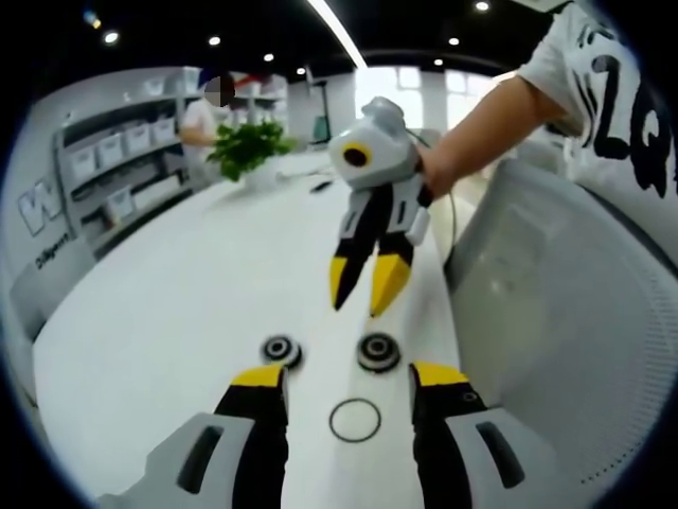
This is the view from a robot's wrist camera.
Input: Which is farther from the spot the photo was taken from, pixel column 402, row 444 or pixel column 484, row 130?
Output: pixel column 484, row 130
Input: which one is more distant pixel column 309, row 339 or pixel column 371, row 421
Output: pixel column 309, row 339
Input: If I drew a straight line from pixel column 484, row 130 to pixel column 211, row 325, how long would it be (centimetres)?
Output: 44.7 centimetres
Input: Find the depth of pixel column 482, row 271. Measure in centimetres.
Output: 26.3 centimetres
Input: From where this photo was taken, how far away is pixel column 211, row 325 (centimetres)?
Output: 25.9 centimetres
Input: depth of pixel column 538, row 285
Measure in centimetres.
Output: 16.5 centimetres
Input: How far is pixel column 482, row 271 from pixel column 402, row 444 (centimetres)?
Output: 23.2 centimetres
